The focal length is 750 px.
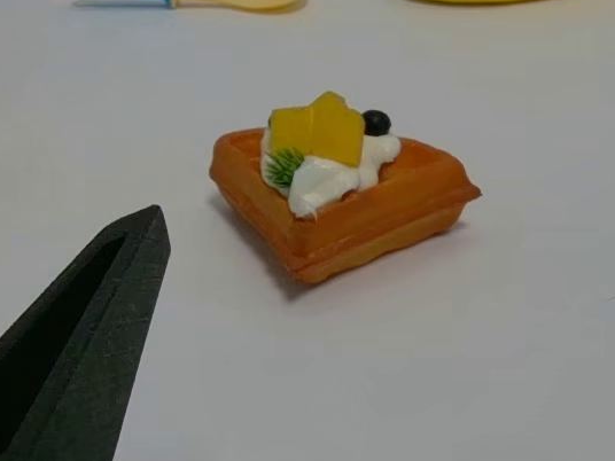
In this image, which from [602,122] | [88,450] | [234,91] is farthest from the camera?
[234,91]

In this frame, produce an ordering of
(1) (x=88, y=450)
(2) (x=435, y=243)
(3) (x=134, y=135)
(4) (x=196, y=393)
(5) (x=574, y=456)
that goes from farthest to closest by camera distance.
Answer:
(3) (x=134, y=135) → (2) (x=435, y=243) → (4) (x=196, y=393) → (5) (x=574, y=456) → (1) (x=88, y=450)

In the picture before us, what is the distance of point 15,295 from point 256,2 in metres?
0.322

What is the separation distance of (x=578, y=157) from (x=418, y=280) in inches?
4.95

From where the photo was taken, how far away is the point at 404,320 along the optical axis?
0.271 m

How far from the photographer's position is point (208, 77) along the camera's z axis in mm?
467

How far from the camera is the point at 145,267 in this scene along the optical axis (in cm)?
11.1

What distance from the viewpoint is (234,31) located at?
1.726 feet

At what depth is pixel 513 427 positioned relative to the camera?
22.7 centimetres

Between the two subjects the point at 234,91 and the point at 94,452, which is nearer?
the point at 94,452

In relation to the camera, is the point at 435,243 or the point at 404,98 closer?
the point at 435,243

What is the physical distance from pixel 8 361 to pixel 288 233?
187 millimetres

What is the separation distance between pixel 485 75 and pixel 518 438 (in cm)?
27.4

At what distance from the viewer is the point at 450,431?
229 millimetres

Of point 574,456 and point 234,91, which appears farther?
point 234,91

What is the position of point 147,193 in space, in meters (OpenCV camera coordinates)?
(-0.074, -0.017, 0.361)

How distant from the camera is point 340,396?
0.804ft

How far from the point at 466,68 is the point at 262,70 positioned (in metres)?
0.125

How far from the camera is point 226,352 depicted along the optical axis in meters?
0.267

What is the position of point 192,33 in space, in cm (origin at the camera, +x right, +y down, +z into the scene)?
(-7.7, -13.4, 52.7)

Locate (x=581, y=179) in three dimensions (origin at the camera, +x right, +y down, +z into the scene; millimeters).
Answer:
(129, -24, 339)

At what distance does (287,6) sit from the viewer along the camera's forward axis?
0.562 metres

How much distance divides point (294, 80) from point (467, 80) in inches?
4.06
